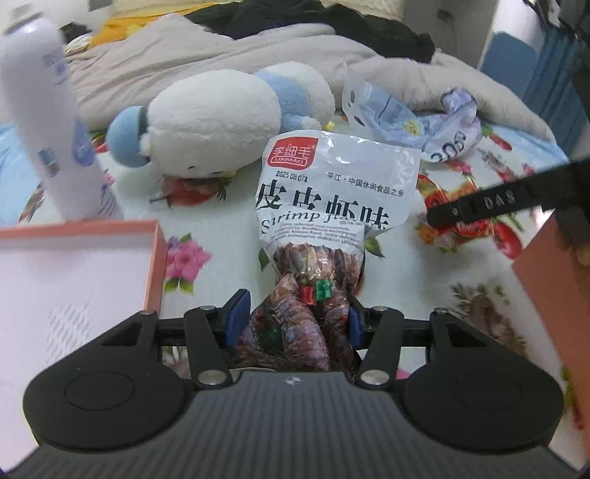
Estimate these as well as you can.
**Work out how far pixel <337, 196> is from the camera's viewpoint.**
16.5 centimetres

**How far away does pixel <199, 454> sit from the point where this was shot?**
3.5 centimetres

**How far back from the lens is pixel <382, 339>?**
7.8 centimetres

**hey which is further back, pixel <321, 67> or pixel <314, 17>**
Pixel <314, 17>

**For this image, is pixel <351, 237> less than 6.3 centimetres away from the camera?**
No

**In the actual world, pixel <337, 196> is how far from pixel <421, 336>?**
10.0 centimetres

